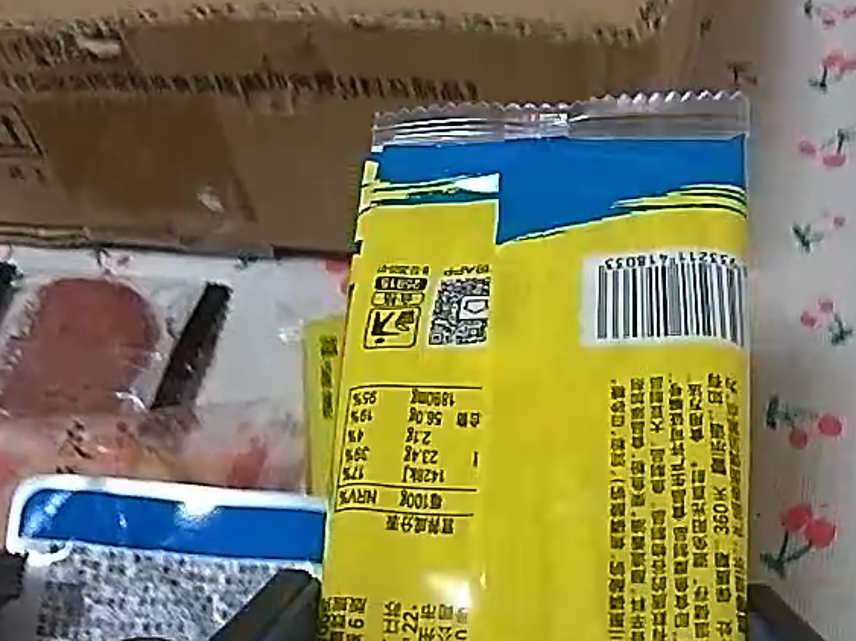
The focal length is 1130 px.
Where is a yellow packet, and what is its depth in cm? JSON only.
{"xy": [543, 454], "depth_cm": 14.5}
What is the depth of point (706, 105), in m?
0.173
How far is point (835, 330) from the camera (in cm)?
26.1
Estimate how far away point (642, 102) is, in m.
0.175
